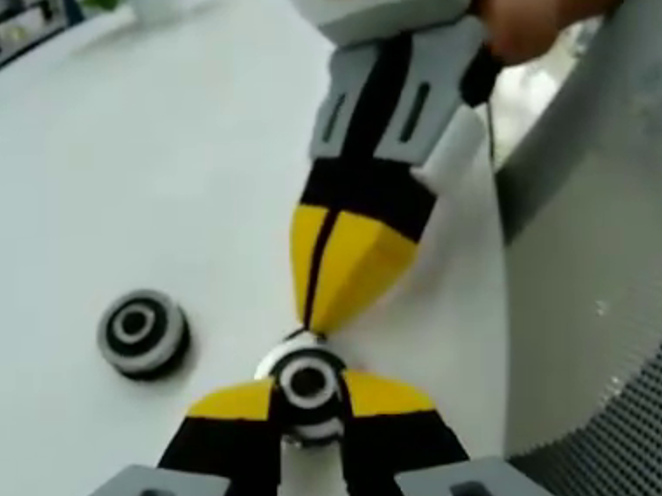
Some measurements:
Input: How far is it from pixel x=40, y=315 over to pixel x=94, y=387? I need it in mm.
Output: Estimated: 66 mm.
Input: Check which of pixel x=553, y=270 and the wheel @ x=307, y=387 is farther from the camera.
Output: Pixel x=553, y=270 sits farther back.
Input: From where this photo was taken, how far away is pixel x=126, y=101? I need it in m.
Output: 0.343 m from the camera.
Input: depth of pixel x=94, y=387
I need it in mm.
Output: 141 mm or so.
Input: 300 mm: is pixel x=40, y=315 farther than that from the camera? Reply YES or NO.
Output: NO
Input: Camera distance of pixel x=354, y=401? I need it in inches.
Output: Depth: 3.8 in.
